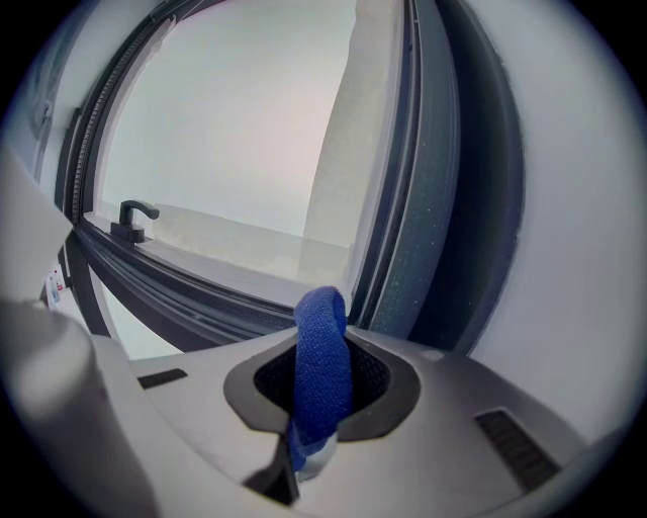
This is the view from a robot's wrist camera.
**Could you check if pixel <325, 330> is closer to the camera than 0.11 m?**
yes

**Could you check if pixel <398, 240> is closer to the camera than 0.2 m?**
yes

**Could you check if pixel <260, 177> is closer to the camera than 0.07 m?**
no

**Could you check if pixel <310, 191> is closer to the camera than 0.06 m?**
no

**Could you check if pixel <361, 180> is closer to the camera than 0.2 m?**
yes

